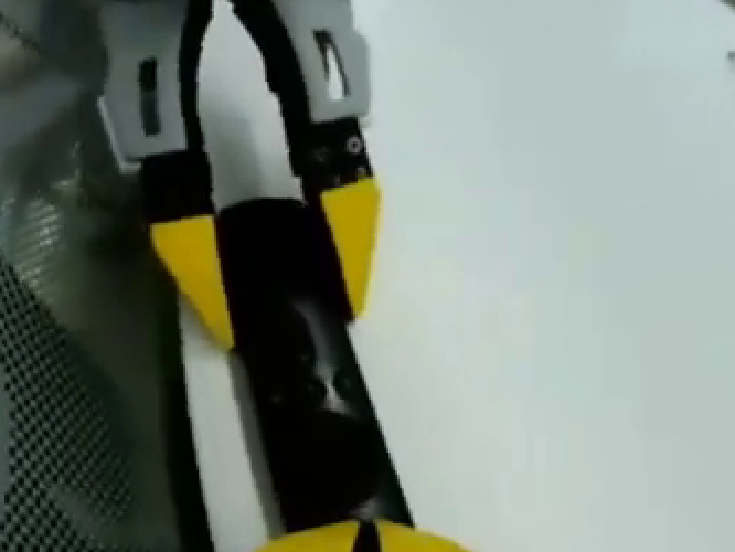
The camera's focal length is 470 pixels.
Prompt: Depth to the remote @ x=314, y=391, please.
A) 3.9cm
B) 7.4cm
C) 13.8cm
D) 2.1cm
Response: C

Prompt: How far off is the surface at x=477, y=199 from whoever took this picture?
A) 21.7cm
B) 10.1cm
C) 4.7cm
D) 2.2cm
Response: A

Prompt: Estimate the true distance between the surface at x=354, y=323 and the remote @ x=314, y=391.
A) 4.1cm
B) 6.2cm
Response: A

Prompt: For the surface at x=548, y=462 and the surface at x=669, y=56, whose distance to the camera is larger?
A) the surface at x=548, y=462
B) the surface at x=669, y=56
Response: B

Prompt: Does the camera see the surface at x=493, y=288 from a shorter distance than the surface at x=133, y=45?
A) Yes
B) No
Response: B

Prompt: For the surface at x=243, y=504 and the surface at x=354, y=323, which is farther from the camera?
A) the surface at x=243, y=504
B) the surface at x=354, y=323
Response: B

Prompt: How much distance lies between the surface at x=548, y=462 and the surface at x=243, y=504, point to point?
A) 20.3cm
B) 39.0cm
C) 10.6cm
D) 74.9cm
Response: C

